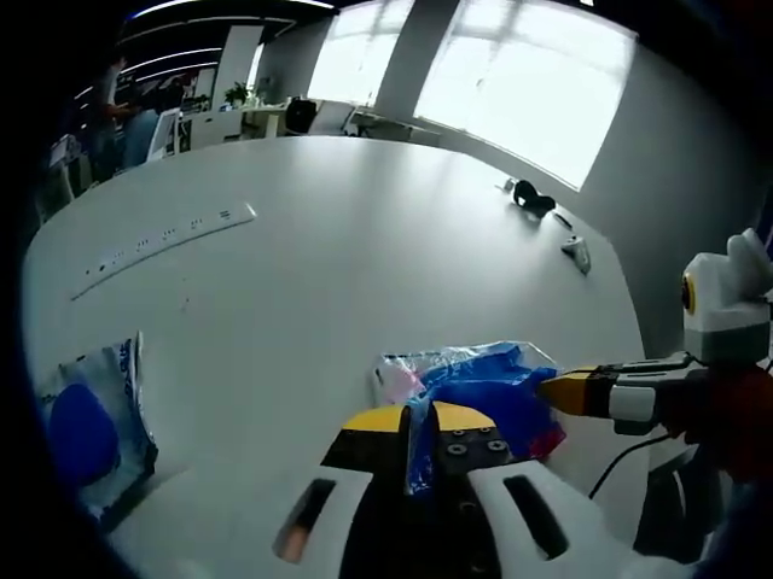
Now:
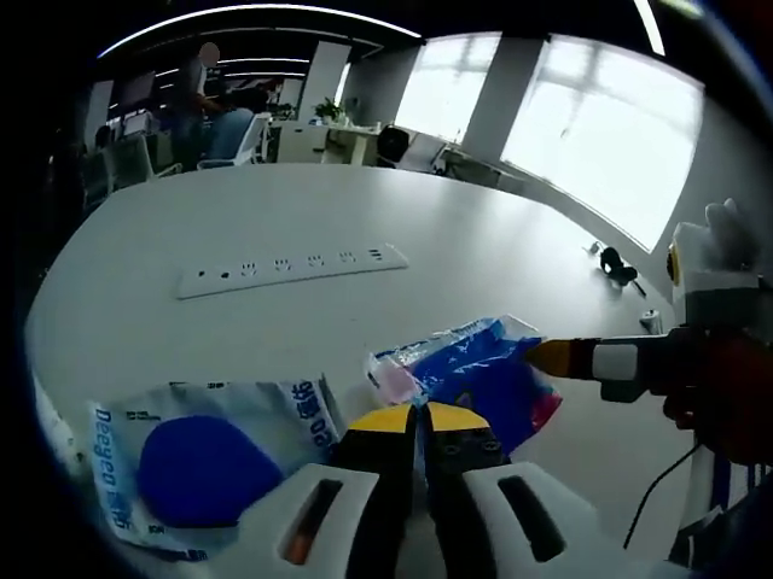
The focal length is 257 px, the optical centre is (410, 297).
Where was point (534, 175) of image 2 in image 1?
[449, 127]
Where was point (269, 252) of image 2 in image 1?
[137, 238]
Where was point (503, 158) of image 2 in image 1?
[416, 115]
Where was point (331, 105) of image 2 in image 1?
[242, 88]
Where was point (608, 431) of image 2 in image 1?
hidden
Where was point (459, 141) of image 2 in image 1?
[371, 104]
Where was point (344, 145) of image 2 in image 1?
[258, 126]
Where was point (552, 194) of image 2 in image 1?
[468, 143]
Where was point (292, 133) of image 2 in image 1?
[203, 124]
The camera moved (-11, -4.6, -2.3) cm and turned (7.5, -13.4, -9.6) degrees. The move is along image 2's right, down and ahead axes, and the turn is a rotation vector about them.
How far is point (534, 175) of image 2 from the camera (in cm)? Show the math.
In image 1: (449, 127)
Lens distortion: too large to triangulate
Estimated depth: about 208.4 cm
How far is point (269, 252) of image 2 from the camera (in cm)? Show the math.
In image 1: (137, 238)
Lens distortion: too large to triangulate
Estimated depth: about 28.6 cm
